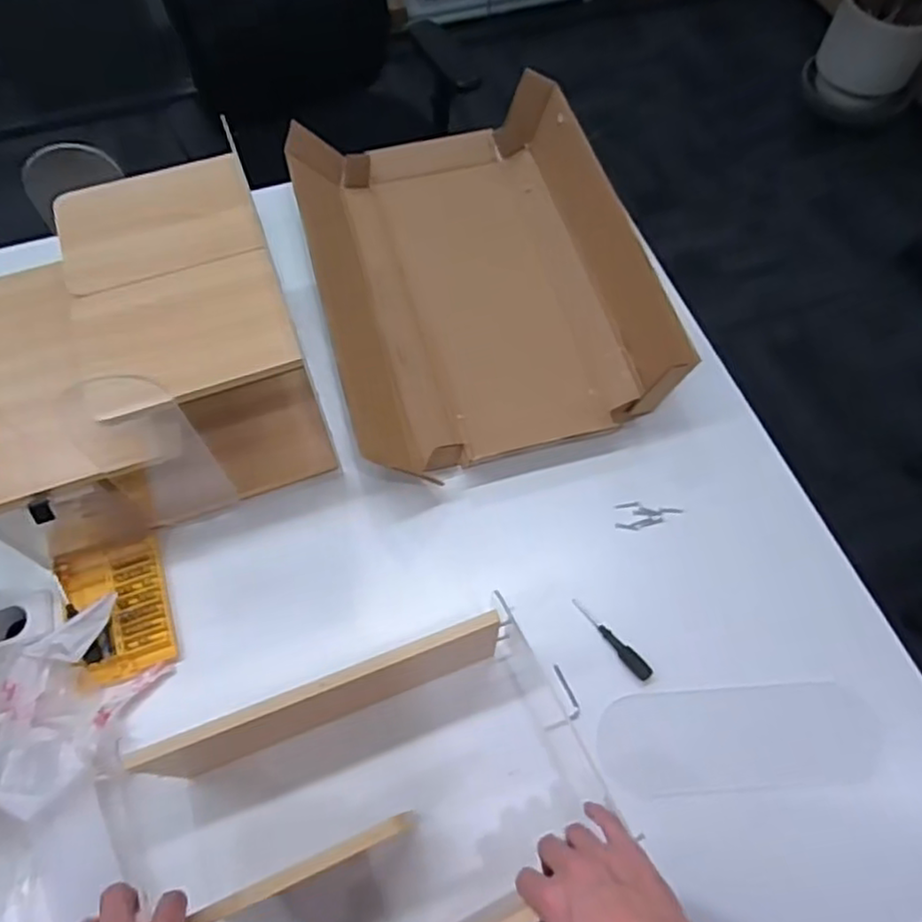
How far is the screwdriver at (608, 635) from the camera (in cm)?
76.2
